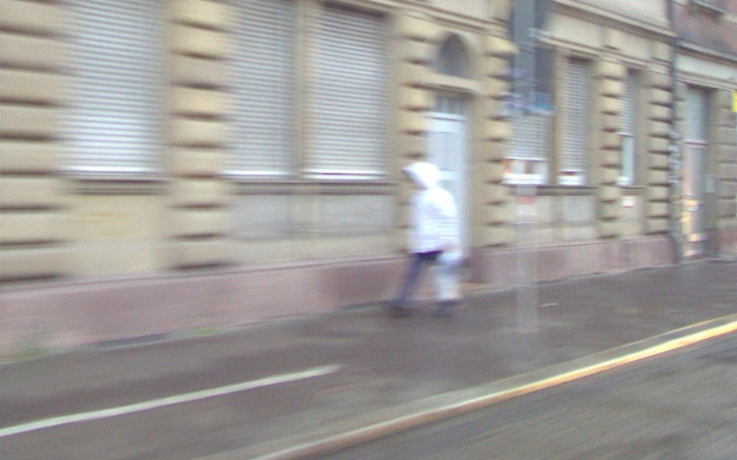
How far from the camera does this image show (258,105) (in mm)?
8592

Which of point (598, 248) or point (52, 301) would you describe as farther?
point (598, 248)

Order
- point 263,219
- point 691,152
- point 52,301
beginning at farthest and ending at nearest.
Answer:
point 691,152 > point 263,219 > point 52,301

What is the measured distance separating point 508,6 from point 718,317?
413 cm

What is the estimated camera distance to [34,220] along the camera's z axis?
20.8 ft

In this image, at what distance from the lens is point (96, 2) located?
7.03 meters

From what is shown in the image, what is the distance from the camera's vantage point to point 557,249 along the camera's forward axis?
12.7 m

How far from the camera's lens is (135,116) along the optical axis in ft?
24.3

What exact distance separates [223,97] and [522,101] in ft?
10.3

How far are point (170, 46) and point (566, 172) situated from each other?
782 centimetres

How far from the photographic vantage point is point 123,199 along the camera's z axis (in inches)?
283

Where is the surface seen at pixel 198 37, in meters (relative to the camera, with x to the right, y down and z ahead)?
(-1.62, -1.77, 7.53)

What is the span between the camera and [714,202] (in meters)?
18.0

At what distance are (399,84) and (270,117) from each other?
6.57 ft

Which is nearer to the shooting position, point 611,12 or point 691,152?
point 611,12

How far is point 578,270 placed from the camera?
13.2 meters

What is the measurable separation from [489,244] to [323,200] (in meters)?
3.20

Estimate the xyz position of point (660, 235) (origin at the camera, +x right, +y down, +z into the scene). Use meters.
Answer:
(5.10, 0.07, 15.57)

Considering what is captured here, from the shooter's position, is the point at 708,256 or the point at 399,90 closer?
the point at 399,90

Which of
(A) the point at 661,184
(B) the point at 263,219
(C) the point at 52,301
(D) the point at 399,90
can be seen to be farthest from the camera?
(A) the point at 661,184

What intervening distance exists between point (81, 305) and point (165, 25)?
2.65 meters

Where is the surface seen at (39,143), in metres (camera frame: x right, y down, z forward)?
(-2.70, -0.68, 6.37)

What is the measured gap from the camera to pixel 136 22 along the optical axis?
7374 millimetres
